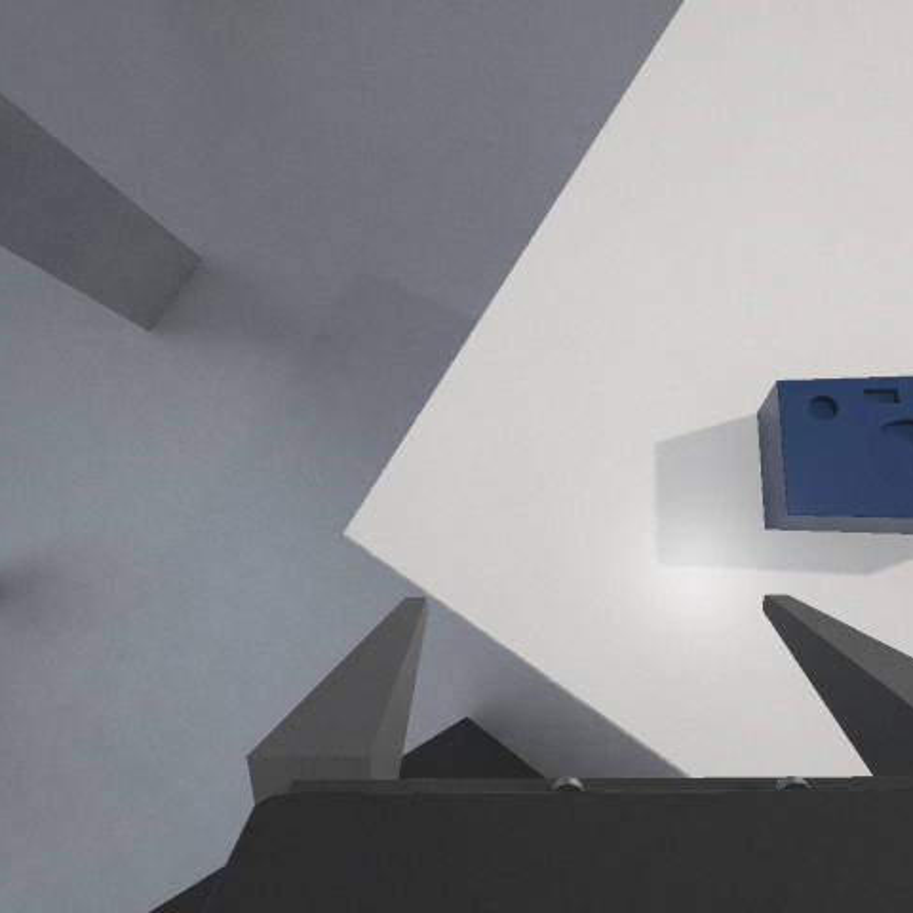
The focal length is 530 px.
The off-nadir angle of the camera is 25 degrees.
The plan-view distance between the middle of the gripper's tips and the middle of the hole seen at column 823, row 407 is 5.6 in.
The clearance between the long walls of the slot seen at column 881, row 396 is 0.3 in.
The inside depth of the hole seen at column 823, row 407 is 0.3 in.
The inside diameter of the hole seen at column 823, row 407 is 0.5 in.
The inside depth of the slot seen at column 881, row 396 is 0.2 in.
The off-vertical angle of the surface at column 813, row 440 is 90 degrees.
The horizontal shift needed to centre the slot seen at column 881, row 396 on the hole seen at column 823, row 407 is 1.0 in.
